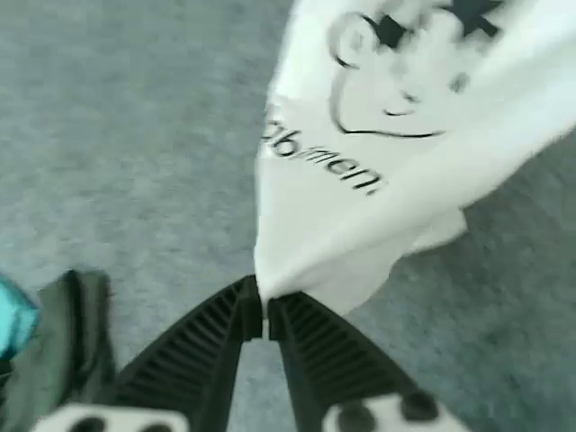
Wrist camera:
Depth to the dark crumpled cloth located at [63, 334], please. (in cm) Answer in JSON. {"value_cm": 26.1}
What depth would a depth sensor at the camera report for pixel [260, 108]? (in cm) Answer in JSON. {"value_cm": 26.7}
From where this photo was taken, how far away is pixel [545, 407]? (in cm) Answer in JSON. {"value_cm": 22.8}
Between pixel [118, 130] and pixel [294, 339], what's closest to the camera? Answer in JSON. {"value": "pixel [294, 339]"}
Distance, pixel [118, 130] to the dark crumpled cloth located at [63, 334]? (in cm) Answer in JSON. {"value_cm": 14.1}
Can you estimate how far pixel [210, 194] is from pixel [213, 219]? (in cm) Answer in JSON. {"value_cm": 1.7}
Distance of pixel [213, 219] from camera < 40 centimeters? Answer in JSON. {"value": true}
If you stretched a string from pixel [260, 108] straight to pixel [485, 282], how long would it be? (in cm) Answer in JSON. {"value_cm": 17.5}
